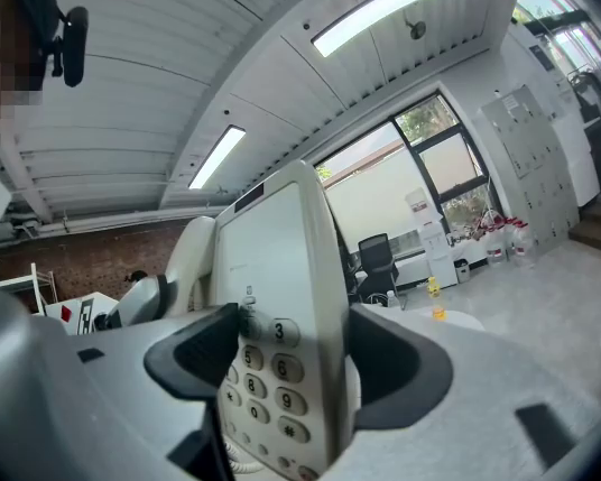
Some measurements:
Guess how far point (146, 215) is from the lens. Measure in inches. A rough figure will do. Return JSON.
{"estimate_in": 87}
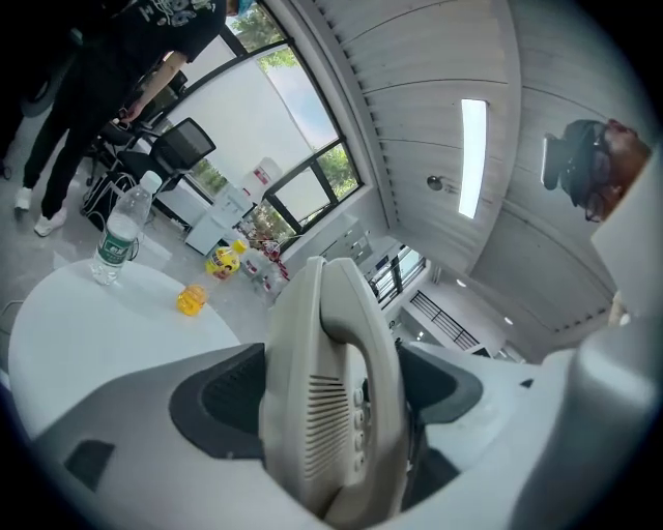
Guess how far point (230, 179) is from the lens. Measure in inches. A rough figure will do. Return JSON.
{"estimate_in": 72}
